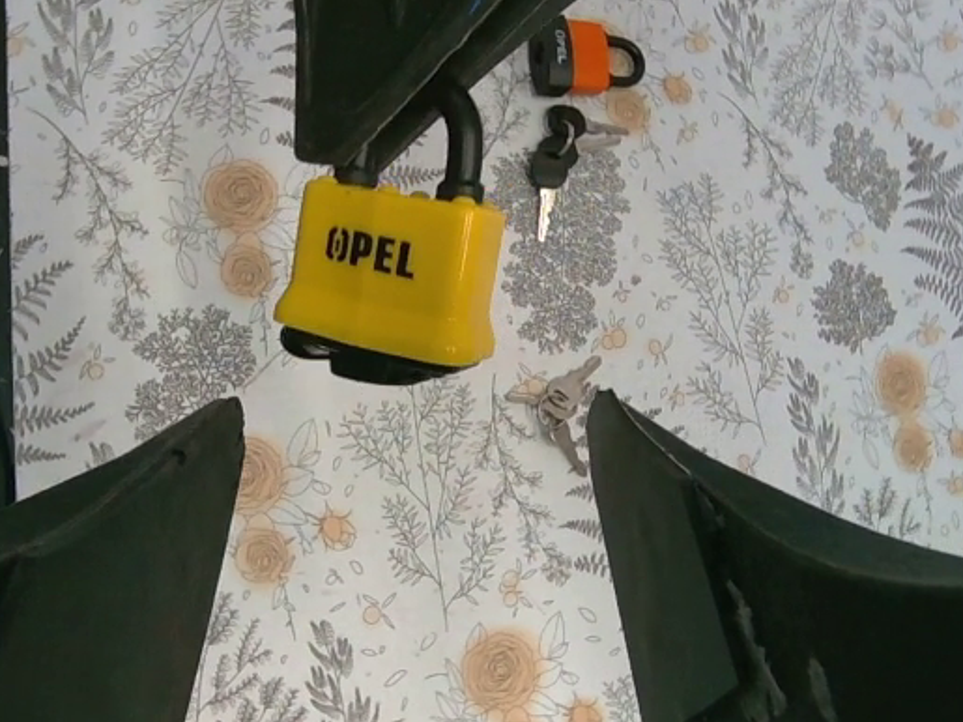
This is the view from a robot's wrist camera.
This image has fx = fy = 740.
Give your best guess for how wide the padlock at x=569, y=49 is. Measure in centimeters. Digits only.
4.2

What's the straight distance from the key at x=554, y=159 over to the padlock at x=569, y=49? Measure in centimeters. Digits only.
6.3

